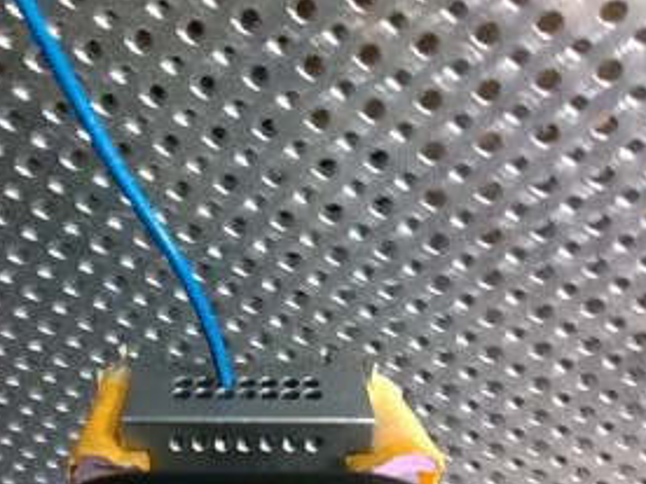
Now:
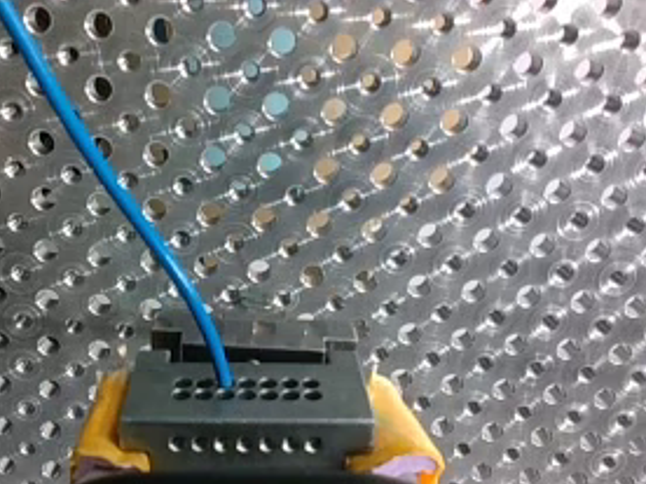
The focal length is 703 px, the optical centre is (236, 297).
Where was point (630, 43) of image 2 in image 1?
out of view
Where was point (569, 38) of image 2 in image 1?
out of view
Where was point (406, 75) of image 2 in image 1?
out of view
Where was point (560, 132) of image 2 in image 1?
out of view
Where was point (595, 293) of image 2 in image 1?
out of view
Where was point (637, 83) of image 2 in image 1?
out of view
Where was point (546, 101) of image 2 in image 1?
out of view
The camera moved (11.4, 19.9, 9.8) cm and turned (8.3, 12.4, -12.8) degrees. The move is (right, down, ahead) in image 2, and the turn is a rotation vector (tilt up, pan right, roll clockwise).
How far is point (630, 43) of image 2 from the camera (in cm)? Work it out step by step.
In image 1: out of view, so can't triangulate
Estimated depth ≈ 22.8 cm
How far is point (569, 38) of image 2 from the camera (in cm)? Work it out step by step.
In image 1: out of view, so can't triangulate
Estimated depth ≈ 22.8 cm
